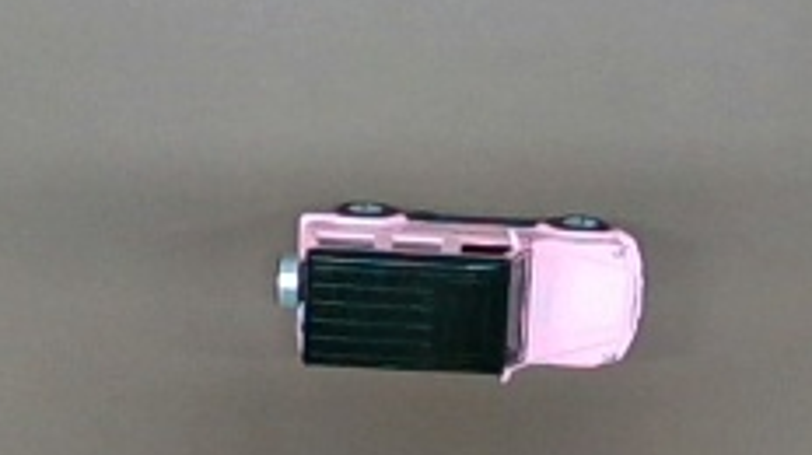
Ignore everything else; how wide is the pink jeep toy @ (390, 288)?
5.3 cm
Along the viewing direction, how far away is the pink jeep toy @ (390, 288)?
45.9 cm
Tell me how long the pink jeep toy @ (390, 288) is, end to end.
12.8 cm
